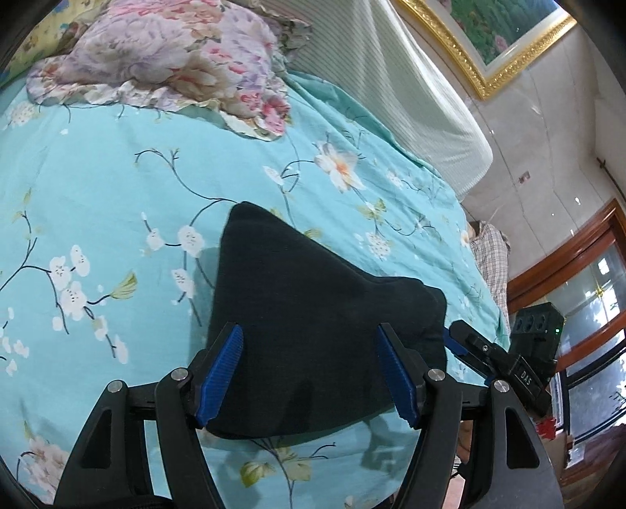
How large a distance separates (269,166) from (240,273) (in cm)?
20.7

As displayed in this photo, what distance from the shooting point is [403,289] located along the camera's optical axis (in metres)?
0.223

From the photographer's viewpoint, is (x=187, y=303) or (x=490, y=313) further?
(x=490, y=313)

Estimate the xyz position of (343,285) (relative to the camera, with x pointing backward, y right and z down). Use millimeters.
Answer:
(-192, 28, 19)

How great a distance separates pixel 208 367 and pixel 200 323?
102 millimetres

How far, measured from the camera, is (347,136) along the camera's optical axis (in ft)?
1.510

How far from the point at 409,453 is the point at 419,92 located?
2.445ft

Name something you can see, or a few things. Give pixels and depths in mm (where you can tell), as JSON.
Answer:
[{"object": "turquoise bedspread", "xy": [117, 195], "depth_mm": 163}, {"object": "pants", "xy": [313, 313], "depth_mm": 167}, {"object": "pink floral pillow", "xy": [176, 58]}]

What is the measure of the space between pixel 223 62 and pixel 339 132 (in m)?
0.279

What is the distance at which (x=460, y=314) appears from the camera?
16.69 inches

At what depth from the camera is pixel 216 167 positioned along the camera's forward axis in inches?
9.84

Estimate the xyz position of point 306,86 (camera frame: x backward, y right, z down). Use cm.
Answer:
(-40.5, -0.5, -36.6)

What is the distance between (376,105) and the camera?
1.593ft

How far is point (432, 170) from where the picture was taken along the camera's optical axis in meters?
0.652

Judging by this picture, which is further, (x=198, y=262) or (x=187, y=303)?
(x=198, y=262)

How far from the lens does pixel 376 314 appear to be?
0.194 meters

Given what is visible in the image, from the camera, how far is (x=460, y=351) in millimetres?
174

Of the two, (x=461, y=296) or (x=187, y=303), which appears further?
(x=461, y=296)
